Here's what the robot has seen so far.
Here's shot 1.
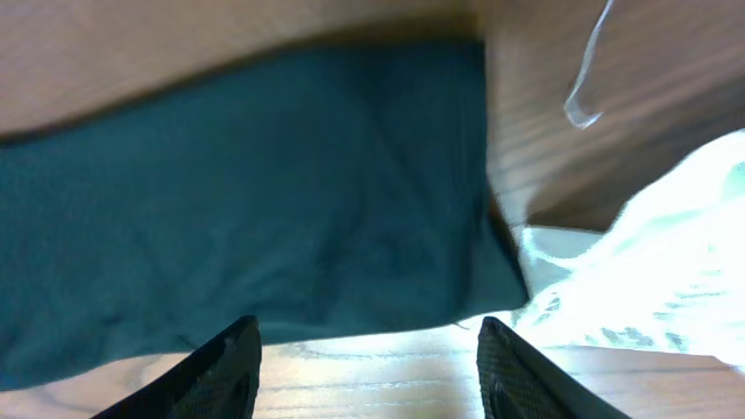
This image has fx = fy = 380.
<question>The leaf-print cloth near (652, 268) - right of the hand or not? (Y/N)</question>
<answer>Y</answer>
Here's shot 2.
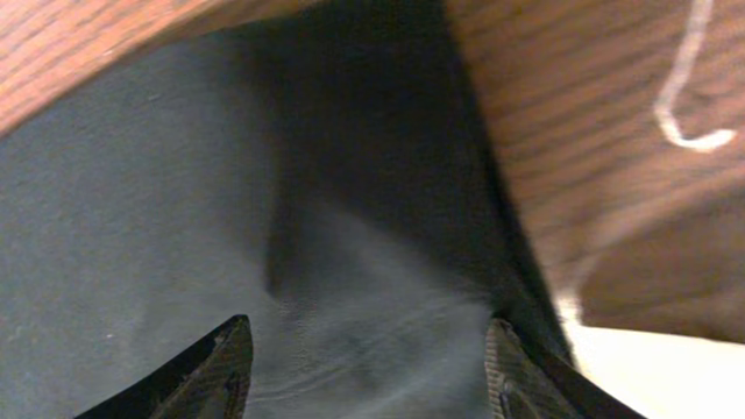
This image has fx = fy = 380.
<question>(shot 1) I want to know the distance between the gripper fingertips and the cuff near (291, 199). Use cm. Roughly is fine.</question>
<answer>around 10cm</answer>
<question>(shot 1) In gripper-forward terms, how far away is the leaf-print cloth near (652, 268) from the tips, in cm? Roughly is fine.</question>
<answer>around 5cm</answer>
